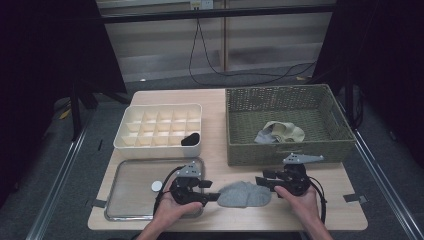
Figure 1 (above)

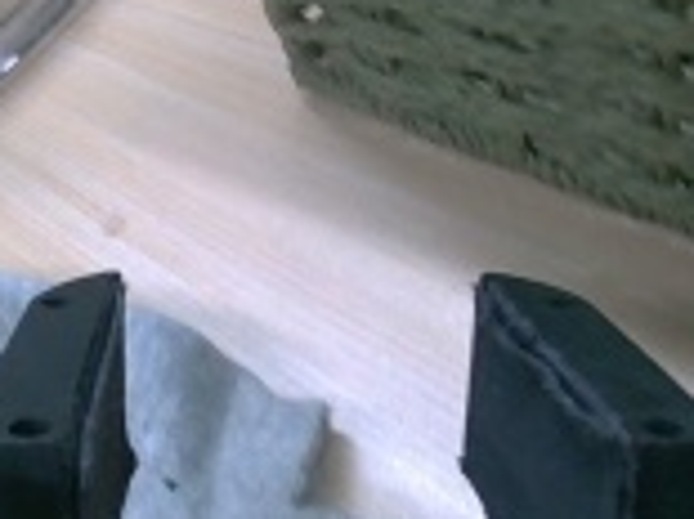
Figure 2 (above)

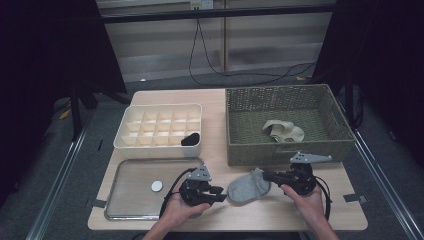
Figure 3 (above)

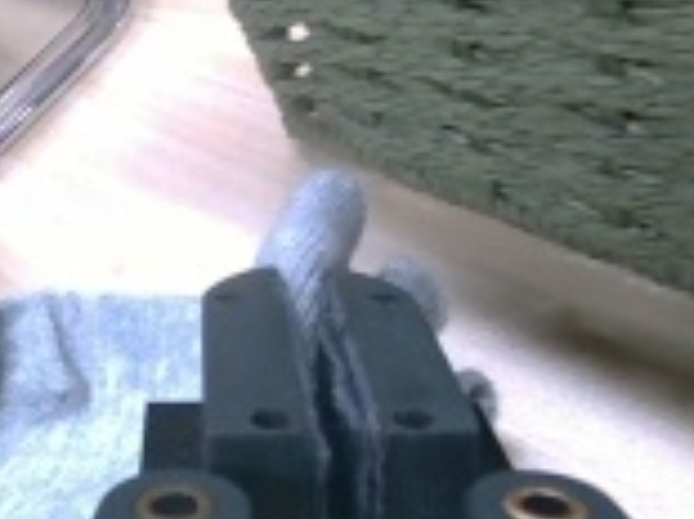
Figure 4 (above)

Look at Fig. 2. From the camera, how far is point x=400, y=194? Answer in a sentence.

Seen from the camera, point x=400, y=194 lies at a depth of 197 millimetres.

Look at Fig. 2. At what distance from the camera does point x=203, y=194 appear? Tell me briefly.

Point x=203, y=194 is at a depth of 213 millimetres.

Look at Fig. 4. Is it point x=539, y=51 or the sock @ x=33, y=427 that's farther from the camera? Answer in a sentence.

Of point x=539, y=51 and the sock @ x=33, y=427, the one farther from the camera is the sock @ x=33, y=427.

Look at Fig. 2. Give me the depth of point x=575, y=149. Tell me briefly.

From the lens, point x=575, y=149 is about 174 millimetres away.

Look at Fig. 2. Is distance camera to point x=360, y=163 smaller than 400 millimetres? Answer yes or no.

Yes.

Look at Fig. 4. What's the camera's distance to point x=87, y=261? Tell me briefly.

Point x=87, y=261 sits 236 millimetres from the camera.

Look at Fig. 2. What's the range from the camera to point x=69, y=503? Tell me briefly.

Along the camera's viewing axis, point x=69, y=503 is 70 millimetres out.

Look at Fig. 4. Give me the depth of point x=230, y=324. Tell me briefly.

Along the camera's viewing axis, point x=230, y=324 is 94 millimetres out.

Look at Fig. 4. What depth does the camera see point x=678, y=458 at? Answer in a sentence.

From the look of it, point x=678, y=458 is 165 millimetres from the camera.

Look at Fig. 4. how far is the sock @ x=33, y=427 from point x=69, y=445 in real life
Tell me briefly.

Point x=69, y=445 and the sock @ x=33, y=427 are 9 millimetres apart.

